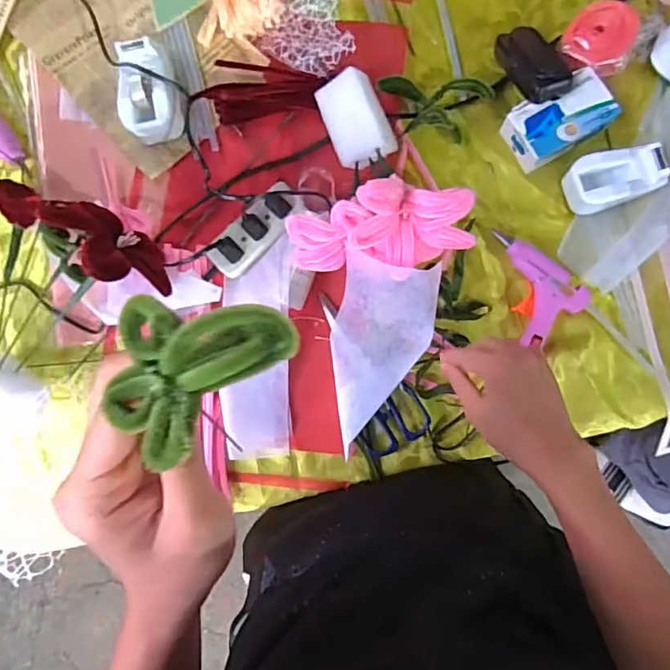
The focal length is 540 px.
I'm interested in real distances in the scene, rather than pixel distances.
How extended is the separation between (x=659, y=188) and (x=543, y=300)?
0.17 m

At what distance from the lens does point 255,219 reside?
0.56 metres

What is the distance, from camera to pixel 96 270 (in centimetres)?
44.1

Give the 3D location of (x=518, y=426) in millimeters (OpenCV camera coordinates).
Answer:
(139, 69, 402)

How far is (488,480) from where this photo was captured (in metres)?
0.56

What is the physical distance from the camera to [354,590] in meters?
0.34

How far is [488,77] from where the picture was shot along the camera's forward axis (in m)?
0.59

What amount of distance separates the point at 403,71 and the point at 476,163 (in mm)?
131

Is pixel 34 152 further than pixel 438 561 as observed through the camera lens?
Yes

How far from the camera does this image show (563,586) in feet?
1.28

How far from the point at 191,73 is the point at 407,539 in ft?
1.71

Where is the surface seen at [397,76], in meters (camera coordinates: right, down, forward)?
(0.069, -0.284, 0.580)

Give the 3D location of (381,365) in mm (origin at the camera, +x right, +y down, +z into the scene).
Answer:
(48, 31, 554)

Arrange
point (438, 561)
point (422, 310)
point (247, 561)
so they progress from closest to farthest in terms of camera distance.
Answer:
1. point (438, 561)
2. point (422, 310)
3. point (247, 561)

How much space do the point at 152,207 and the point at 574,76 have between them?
0.47 m

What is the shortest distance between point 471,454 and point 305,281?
0.25 meters

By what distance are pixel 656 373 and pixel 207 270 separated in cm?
48.9

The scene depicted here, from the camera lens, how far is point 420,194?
18.13 inches

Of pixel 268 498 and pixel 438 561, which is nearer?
pixel 438 561

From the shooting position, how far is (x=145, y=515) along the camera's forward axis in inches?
8.82

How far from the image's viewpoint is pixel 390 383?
542 millimetres

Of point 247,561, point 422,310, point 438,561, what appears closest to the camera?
point 438,561
